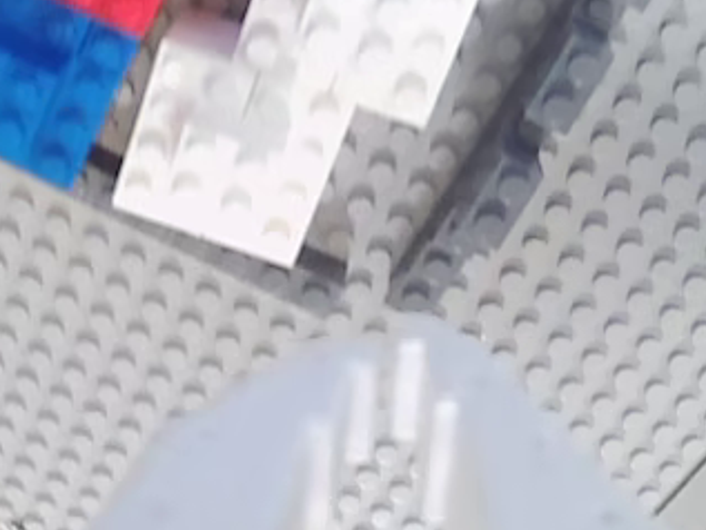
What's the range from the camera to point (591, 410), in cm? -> 23.9 centimetres
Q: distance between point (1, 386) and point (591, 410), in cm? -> 12.2 centimetres
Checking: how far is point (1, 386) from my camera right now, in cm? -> 24.9 centimetres
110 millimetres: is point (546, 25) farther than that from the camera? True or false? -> true
